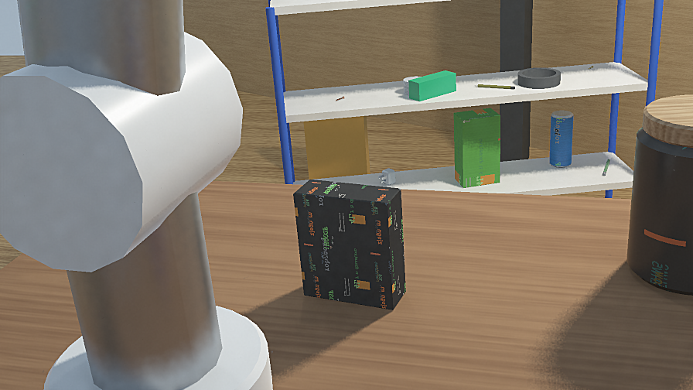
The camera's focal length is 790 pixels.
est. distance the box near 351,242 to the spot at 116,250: 21.8cm
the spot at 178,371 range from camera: 44.7cm
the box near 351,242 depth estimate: 56.8cm
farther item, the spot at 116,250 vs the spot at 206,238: the spot at 206,238
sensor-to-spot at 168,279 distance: 42.6cm
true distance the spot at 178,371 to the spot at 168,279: 5.8cm
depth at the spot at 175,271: 42.7cm
